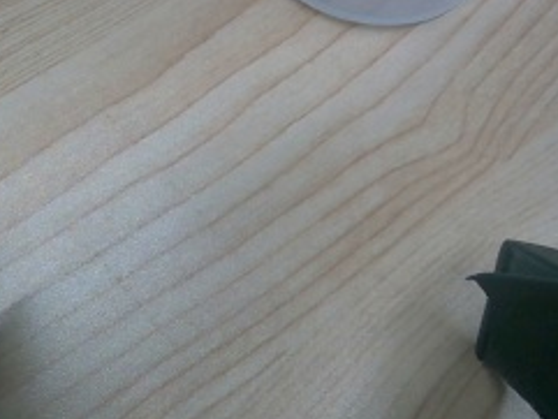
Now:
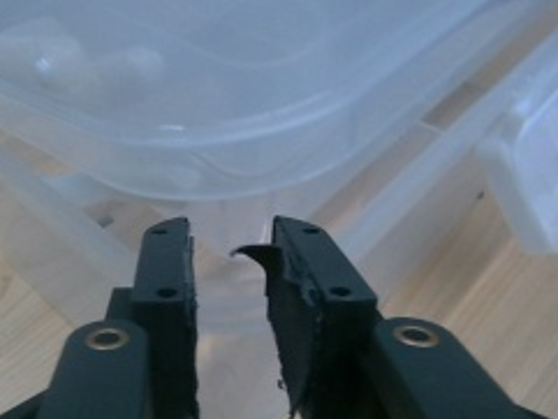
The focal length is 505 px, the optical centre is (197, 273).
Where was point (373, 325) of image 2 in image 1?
on the gripper
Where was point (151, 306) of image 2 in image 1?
on the gripper
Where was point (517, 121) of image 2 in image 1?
out of view
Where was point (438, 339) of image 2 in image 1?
on the gripper
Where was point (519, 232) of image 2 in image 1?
out of view
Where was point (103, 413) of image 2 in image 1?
on the gripper
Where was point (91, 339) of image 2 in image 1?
on the gripper
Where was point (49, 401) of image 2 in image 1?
on the gripper
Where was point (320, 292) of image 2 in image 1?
on the gripper
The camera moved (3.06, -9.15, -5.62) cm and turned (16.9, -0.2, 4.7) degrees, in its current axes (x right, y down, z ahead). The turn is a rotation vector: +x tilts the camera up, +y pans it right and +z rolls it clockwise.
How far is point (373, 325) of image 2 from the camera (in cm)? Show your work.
Same point in image 1: it moves with the camera, so can't triangulate
Estimated depth ~ 8.2 cm
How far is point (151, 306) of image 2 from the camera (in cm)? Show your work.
Same point in image 1: it moves with the camera, so can't triangulate
Estimated depth ~ 8.3 cm
